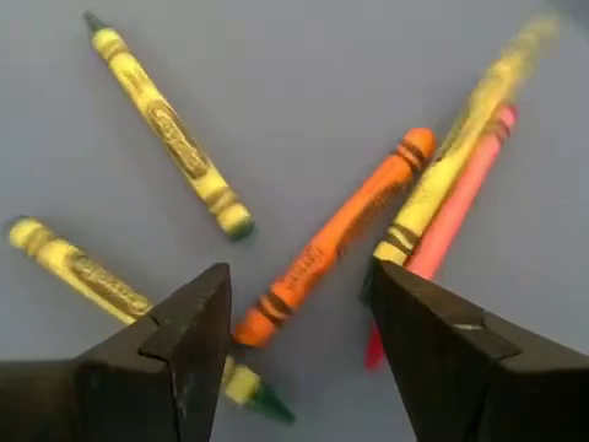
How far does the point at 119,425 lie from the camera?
4.3 cm

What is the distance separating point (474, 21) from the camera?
14.6cm

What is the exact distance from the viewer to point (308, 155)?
126 mm

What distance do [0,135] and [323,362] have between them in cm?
11.9

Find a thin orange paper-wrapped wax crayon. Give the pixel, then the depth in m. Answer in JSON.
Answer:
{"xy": [339, 236], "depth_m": 0.114}

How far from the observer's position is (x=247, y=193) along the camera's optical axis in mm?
120

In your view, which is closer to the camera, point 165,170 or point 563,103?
point 165,170

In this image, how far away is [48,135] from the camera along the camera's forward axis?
0.12 m

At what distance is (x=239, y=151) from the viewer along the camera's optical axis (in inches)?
4.86

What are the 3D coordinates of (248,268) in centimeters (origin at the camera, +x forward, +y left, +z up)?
(11.4, 1.3, -1.3)

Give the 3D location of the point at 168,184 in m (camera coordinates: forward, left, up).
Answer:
(0.118, 0.038, 0.011)

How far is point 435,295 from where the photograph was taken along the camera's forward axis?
3.38 inches

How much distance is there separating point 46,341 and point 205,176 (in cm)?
6.3

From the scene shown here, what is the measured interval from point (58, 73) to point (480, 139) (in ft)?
0.45

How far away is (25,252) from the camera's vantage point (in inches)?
4.15

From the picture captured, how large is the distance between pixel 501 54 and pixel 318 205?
86 mm

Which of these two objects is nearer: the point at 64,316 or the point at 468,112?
the point at 64,316
